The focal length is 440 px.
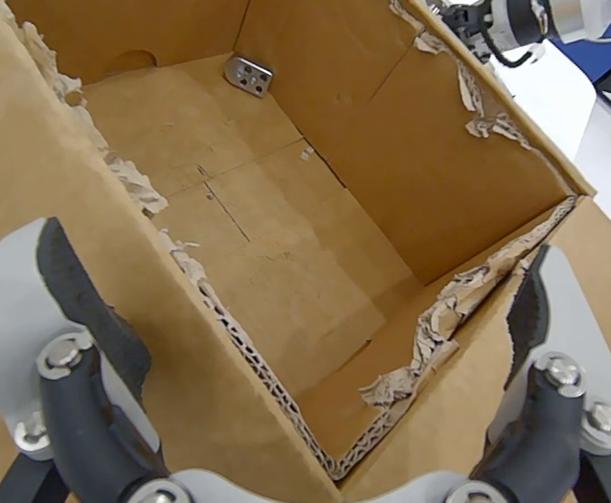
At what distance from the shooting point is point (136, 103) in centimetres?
35.1

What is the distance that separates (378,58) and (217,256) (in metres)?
0.199

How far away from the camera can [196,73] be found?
389 mm

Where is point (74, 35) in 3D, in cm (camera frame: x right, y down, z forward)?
(-16.4, -15.3, 29.6)

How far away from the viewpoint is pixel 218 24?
377 mm

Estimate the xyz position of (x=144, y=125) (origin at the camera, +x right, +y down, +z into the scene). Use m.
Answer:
(-0.130, -0.102, 0.345)

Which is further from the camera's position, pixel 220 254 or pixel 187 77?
pixel 187 77

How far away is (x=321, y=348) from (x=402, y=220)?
133 millimetres

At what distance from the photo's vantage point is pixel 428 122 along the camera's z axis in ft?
1.073

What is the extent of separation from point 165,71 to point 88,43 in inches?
2.99

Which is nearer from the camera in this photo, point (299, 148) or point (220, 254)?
point (220, 254)

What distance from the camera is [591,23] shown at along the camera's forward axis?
357 millimetres

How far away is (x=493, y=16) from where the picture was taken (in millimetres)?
395

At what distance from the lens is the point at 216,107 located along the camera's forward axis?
382mm

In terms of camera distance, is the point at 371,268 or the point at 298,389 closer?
the point at 298,389

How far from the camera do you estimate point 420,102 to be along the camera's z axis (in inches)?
12.76

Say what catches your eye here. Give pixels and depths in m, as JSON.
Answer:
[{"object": "small metal plate", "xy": [249, 76], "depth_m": 0.396}]

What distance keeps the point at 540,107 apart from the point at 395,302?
1.480ft
